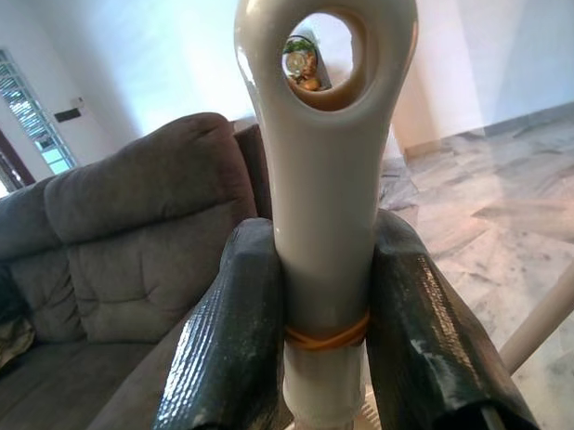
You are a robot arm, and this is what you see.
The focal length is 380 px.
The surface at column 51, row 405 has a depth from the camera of 88 centimetres.
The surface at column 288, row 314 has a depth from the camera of 8 centimetres.
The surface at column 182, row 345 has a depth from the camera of 6 centimetres.
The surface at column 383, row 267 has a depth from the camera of 7 centimetres.
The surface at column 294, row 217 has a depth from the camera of 7 centimetres.
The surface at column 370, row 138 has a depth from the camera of 6 centimetres.
